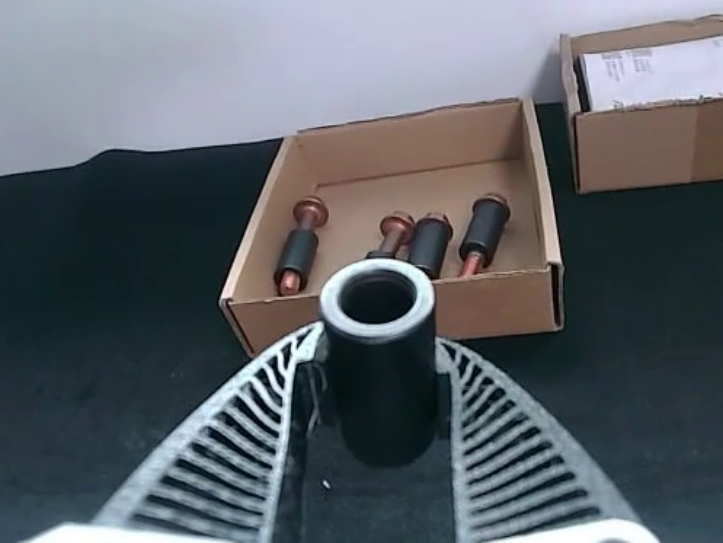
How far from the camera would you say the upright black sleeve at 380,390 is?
~118 mm.
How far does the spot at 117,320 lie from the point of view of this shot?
~384 mm.
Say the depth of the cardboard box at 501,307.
~291 mm.
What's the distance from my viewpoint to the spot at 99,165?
~542 mm.
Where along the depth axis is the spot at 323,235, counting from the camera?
~398 mm.
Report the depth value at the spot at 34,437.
~332 mm.
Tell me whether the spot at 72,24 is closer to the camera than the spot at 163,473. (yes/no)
No.
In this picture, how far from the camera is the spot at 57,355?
~374 mm.
